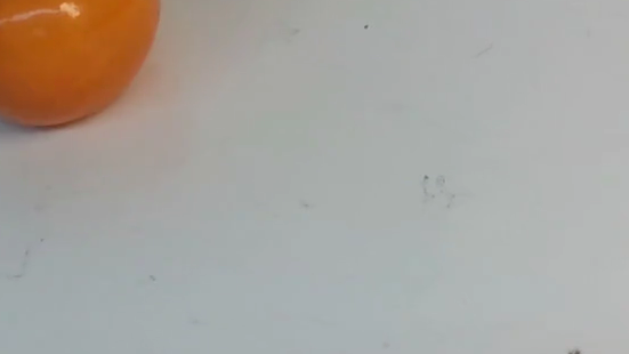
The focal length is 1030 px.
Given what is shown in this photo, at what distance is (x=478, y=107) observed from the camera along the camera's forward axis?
343 millimetres

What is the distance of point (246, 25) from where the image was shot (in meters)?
0.396

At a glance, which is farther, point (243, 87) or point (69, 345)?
point (243, 87)

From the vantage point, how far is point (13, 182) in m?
0.347

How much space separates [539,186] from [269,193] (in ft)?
0.270

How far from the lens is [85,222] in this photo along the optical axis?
328 mm

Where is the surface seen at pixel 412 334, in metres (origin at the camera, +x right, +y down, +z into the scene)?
(0.026, 0.042, 0.278)

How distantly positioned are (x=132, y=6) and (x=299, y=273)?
111 millimetres

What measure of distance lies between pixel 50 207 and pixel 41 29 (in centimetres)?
5.8

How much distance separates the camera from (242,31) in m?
0.393

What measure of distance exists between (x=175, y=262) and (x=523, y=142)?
115 mm

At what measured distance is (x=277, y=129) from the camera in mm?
349

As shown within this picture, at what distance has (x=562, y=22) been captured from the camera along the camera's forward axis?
1.212 ft

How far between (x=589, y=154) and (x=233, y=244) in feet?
0.366

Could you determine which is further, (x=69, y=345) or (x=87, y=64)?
(x=87, y=64)

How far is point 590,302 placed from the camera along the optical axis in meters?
0.278

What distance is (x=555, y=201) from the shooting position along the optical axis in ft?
1.006

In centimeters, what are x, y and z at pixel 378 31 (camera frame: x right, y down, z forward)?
(2.3, -5.3, 38.1)

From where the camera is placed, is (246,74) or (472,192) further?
(246,74)

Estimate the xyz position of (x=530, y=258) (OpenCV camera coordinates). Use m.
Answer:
(0.060, 0.023, 0.292)

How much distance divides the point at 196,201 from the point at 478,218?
89mm
